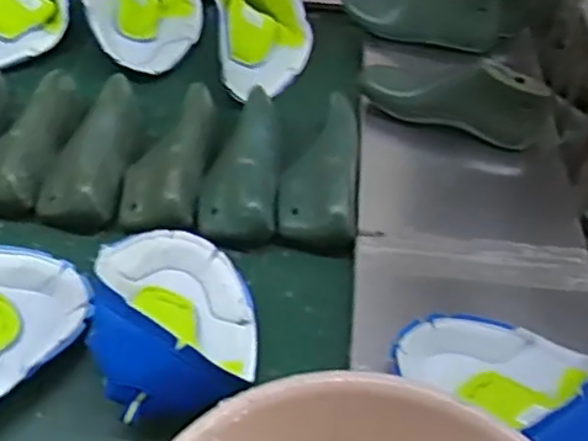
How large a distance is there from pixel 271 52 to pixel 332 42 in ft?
0.381

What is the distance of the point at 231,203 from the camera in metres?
0.784

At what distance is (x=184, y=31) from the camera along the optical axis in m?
1.078

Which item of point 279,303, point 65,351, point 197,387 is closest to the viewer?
point 197,387

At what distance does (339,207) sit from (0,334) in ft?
1.205

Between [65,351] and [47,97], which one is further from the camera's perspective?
[47,97]

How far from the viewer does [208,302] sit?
72.9 cm

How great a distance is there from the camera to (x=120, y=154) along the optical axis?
0.833 meters

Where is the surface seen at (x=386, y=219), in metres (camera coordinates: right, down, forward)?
(0.131, -0.001, 1.001)

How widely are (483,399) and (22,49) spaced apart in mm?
800

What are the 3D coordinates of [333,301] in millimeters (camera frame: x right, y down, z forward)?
(42, 85, 747)

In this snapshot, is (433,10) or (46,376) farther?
(433,10)

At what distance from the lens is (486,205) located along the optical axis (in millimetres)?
937

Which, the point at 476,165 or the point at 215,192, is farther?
the point at 476,165

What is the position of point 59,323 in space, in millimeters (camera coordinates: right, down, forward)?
(-238, 104, 708)

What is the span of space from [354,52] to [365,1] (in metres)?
0.115

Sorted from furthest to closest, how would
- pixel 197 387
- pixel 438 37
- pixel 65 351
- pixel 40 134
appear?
pixel 438 37, pixel 40 134, pixel 65 351, pixel 197 387

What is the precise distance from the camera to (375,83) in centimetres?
91.4

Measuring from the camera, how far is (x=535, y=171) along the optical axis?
0.901 meters

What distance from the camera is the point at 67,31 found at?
1031mm

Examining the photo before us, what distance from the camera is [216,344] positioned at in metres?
0.687

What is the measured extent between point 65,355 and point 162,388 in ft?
0.391

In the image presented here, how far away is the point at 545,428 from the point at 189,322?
0.332 metres
